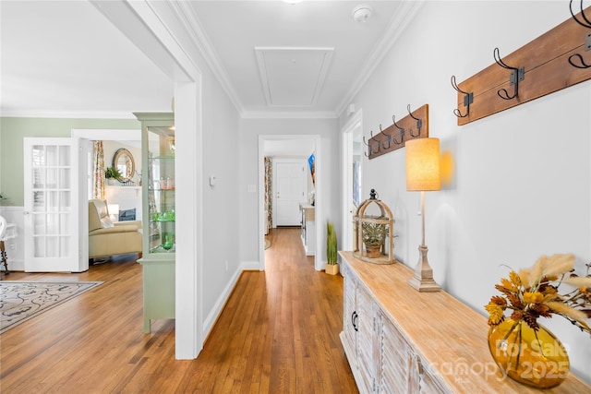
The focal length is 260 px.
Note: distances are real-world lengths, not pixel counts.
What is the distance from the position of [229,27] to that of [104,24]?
973 mm

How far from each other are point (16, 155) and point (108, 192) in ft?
7.74

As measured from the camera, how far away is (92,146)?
5945 mm

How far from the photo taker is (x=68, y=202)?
4.11 m

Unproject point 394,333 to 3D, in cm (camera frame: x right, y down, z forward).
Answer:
(42, 57, 111)

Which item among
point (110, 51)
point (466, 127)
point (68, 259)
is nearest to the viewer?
point (466, 127)

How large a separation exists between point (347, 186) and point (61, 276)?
4375 millimetres

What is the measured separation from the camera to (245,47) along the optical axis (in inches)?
89.2

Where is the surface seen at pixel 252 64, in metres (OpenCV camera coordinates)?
(-0.42, -1.29, 2.58)

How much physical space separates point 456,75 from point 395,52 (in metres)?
0.85

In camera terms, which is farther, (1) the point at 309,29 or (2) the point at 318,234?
(2) the point at 318,234

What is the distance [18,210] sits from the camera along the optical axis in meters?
4.12

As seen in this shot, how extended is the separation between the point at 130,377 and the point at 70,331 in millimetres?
1066

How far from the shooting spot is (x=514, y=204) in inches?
37.6

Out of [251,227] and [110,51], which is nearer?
[110,51]

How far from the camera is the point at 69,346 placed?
213 centimetres

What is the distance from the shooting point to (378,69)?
2.37 m

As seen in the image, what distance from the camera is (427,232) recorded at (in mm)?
1563

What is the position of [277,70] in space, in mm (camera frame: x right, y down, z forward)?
(-184, -1290, 2701)

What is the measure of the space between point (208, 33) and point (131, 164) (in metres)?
6.03

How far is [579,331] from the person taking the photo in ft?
2.45

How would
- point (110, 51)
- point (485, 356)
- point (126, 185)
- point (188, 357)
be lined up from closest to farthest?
point (485, 356)
point (188, 357)
point (110, 51)
point (126, 185)

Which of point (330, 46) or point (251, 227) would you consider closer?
point (330, 46)
